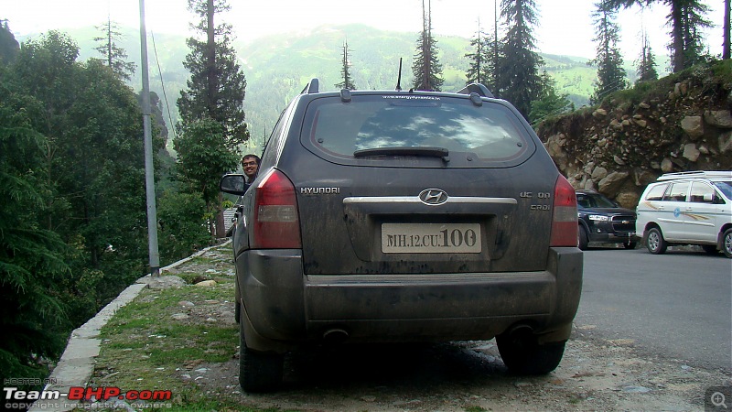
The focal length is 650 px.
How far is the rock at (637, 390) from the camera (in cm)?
389.3
